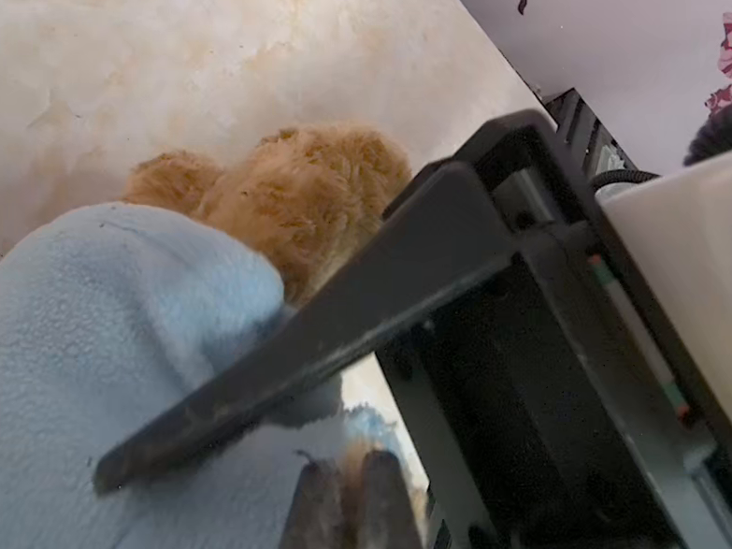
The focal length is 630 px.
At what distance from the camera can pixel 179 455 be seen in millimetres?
109

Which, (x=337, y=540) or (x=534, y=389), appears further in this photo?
(x=534, y=389)

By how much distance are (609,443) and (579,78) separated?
0.652 metres

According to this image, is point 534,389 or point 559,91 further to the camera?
point 559,91

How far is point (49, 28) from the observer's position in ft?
1.020

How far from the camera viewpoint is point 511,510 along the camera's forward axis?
0.151 m

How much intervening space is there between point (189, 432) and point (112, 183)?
23.9cm

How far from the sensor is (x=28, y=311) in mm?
129

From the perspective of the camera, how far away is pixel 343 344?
10.9cm

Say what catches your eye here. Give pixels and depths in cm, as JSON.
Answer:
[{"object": "shirt", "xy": [57, 434], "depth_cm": 12.3}]

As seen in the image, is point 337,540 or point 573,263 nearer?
point 337,540

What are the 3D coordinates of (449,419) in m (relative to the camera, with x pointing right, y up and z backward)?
(0.019, -0.029, -0.154)

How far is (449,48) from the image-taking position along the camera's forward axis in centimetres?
56.3

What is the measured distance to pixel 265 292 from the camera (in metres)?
0.141

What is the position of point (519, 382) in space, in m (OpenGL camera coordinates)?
(0.030, -0.018, -0.131)

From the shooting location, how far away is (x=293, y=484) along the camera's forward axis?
0.399 feet

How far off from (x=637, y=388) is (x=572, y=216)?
33 millimetres

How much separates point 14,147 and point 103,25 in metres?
0.091
